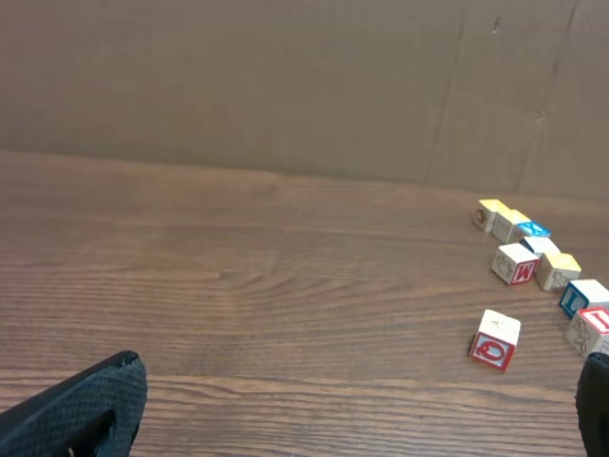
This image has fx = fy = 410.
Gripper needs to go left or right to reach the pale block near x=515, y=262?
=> Right!
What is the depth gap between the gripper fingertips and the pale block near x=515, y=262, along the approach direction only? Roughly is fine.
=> 29 centimeters more.
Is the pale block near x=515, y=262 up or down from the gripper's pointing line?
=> It's down in the gripper's frame.
